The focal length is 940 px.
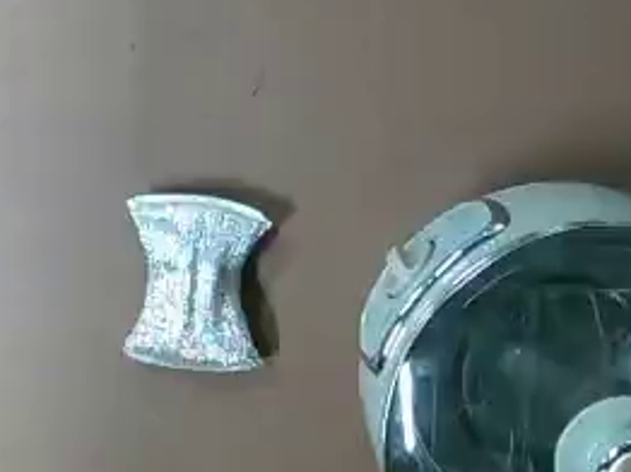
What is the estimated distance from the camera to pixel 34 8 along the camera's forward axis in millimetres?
591

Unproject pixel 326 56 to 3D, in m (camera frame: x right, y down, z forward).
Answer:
(0.007, -0.116, 0.597)

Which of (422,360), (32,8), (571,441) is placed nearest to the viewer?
(571,441)

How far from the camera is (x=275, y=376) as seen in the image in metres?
0.639

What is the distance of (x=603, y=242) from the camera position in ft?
1.624

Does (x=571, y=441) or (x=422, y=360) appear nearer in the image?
(x=571, y=441)

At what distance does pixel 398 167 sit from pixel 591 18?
0.156 metres

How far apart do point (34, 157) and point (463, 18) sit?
0.294 metres

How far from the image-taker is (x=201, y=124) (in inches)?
23.84

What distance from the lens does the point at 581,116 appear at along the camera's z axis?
606 millimetres

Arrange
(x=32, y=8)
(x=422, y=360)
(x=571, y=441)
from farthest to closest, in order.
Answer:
(x=32, y=8)
(x=422, y=360)
(x=571, y=441)

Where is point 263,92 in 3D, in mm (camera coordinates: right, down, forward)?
(-34, -93, 602)

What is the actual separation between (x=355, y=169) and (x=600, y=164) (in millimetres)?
161

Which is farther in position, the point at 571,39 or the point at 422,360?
the point at 571,39

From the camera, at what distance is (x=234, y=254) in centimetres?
61.1

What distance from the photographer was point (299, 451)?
0.650 m

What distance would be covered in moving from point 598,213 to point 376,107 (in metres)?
0.165

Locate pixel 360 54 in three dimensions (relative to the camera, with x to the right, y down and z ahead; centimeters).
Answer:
(2.9, -11.8, 59.7)

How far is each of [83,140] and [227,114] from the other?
0.097 m

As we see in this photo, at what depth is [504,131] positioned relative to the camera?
23.91 inches

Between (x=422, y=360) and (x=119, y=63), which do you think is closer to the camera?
(x=422, y=360)

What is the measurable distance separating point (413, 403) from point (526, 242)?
0.375ft

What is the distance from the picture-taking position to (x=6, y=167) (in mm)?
611
